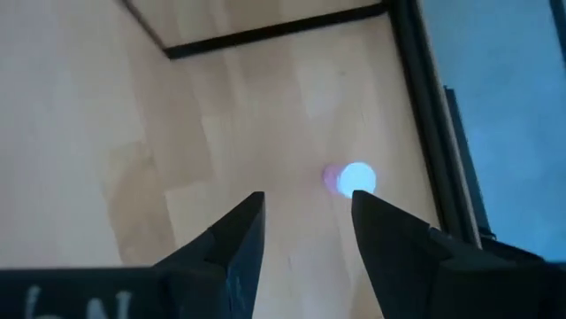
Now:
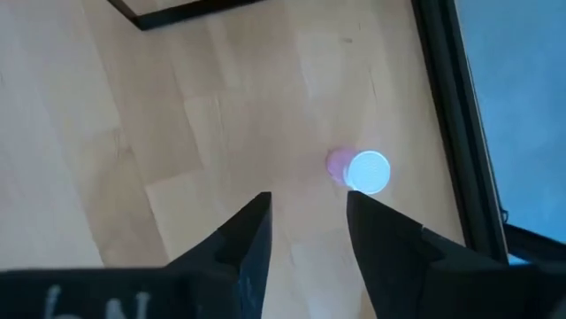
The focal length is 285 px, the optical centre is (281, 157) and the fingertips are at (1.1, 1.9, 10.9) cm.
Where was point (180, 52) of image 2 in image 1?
[201, 79]
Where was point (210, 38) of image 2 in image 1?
[225, 67]
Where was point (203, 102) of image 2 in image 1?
[217, 120]
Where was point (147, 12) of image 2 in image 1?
[176, 45]
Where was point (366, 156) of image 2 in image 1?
[356, 166]
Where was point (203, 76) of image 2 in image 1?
[218, 98]
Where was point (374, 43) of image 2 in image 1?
[365, 78]
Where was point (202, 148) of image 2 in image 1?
[214, 159]
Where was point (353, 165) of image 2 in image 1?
[344, 174]
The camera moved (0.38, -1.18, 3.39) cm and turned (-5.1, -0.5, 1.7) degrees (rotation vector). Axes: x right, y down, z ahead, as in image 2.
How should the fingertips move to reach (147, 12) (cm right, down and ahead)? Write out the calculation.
Same point in image 1: (176, 45)
Lens distortion: small
With the camera's turn undone = (176, 45) rotated by (5.1, 0.5, -1.7) degrees = (171, 18)
Parallax in x = 171 - 147 = 24 px
Pixels from centre = 171 - 281 = -110 px
Depth = (focal length * move right - pixels from centre * move ahead) / parallax = (285 * 0.38 - (-110) * 3.39) / 24 = (108.3 - (-372.9)) / 24 = 481.2 / 24 = 20.1 cm
Right of the camera ~ -9.5 cm
Down from the camera ~ -10.4 cm
Offset = (right, down, depth) - fingertips = (-9.5, -10.4, 20.1) - (1.1, 1.9, 10.9) = (-10.6, -12.3, 9.2) cm
Is that point where the fingertips would close? no
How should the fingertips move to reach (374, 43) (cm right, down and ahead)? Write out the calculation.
Same point in image 1: (365, 78)
Lens distortion: small
With the camera's turn undone = (365, 78) rotated by (5.1, 0.5, -1.7) degrees = (367, 47)
Parallax in x = 367 - 374 = -7 px, too small to triangulate
Estimated depth ~ 22.6 cm
Right of the camera = (x - centre x) * depth / focal length = (374 - 281) * 22.6 / 285 = 7.4 cm
Down from the camera = (y - centre y) * depth / focal length = (43 - 157) * 22.6 / 285 = -9.0 cm
Offset = (right, down, depth) - fingertips = (7.4, -9.0, 22.6) - (1.1, 1.9, 10.9) = (6.3, -10.9, 11.7) cm
Is that point where the fingertips would close? no
